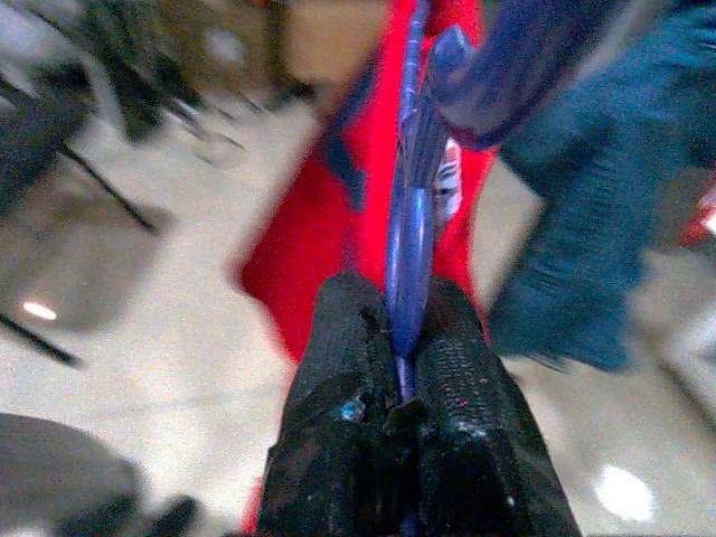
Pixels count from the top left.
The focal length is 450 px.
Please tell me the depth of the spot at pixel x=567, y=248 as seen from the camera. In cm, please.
Somewhere near 38.8 cm.
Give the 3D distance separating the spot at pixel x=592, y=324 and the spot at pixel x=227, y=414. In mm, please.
They're about 687 mm apart.
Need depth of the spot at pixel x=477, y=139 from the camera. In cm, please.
Its depth is about 5.9 cm.
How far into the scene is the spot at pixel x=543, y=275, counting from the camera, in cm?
The spot at pixel x=543, y=275 sits about 40.4 cm away.
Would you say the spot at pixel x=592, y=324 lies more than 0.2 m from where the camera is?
yep
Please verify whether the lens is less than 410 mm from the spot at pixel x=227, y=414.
nope
